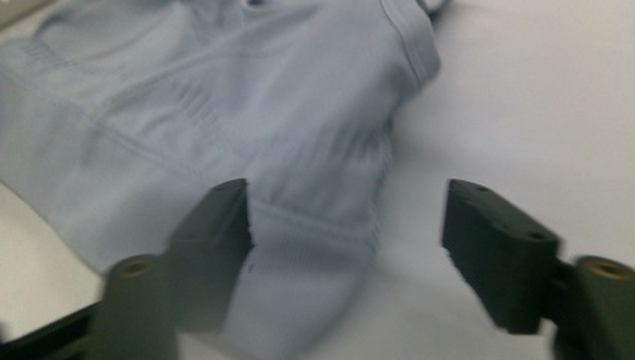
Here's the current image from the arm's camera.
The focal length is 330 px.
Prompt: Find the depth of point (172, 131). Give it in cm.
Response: The camera is 19.3 centimetres from point (172, 131).

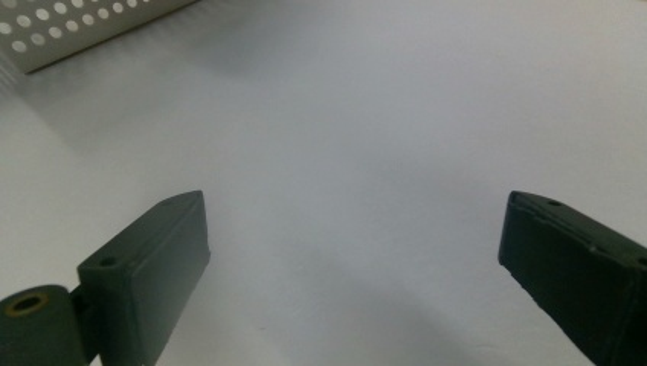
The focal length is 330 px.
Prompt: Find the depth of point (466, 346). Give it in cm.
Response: The camera is 12.4 centimetres from point (466, 346).

